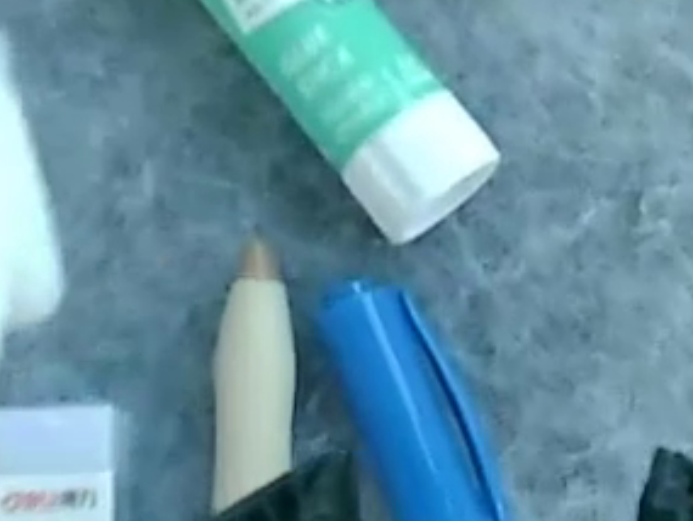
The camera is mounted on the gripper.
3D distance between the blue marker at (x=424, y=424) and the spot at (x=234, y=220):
42 mm
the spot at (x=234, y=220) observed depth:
167 mm
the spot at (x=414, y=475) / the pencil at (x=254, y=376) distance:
27 mm
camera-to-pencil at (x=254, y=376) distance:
157 mm
